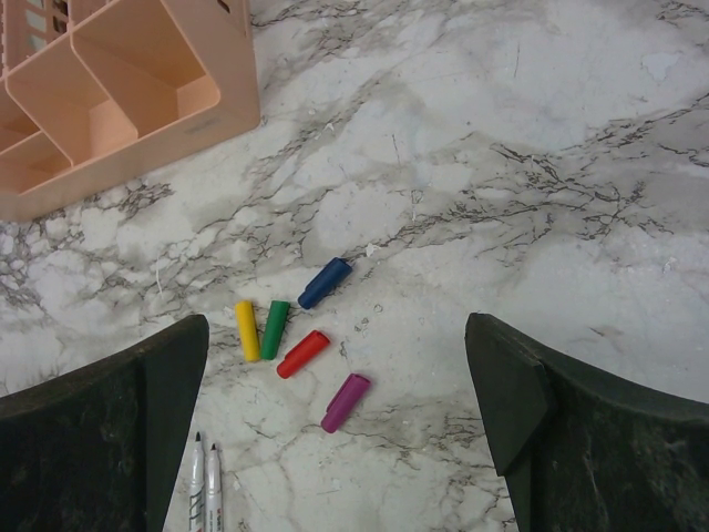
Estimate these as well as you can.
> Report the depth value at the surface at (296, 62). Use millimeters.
312 millimeters
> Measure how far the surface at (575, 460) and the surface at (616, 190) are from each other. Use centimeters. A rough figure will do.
18 centimeters
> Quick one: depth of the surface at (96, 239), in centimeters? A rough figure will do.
40 centimeters
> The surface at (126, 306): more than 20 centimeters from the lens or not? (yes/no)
yes
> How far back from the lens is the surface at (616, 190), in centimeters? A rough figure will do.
22 centimeters
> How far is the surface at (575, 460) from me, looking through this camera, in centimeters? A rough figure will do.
8 centimeters
